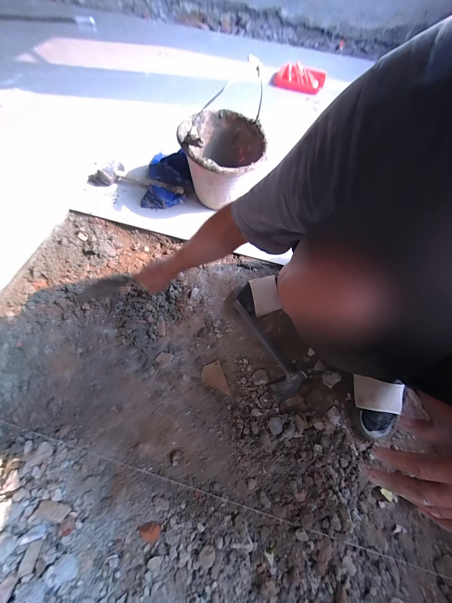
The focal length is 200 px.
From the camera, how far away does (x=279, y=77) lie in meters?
1.067

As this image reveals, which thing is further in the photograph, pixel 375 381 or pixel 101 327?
pixel 101 327

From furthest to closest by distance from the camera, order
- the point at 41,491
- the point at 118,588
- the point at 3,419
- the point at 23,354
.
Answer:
the point at 23,354
the point at 3,419
the point at 41,491
the point at 118,588

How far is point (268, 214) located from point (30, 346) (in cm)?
67.4

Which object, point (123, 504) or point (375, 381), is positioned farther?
point (375, 381)

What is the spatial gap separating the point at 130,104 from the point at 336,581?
1.805m

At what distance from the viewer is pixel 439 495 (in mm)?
192

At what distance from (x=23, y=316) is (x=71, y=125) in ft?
3.778

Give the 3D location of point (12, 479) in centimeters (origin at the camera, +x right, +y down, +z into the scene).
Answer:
(-43.3, 36.1, 41.5)

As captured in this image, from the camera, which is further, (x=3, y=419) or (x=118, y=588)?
(x=3, y=419)

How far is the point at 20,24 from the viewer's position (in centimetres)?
135.9

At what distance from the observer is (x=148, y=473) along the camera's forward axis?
43.8cm

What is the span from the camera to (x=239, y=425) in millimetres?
482

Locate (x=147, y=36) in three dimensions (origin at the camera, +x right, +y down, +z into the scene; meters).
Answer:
(-0.606, -2.047, 1.579)

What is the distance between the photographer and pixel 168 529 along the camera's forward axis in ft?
1.328

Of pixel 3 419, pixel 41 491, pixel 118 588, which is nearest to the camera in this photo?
pixel 118 588

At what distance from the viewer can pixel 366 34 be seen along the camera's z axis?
1339 millimetres

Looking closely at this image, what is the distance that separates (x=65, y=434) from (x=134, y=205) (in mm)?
701

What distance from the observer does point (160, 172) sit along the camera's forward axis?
2.355ft

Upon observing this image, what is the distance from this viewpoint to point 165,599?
0.368 meters

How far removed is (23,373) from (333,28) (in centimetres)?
247.5

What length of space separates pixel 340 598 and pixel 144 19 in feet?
9.813

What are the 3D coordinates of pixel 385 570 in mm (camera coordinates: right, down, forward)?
(310, 525, 398)
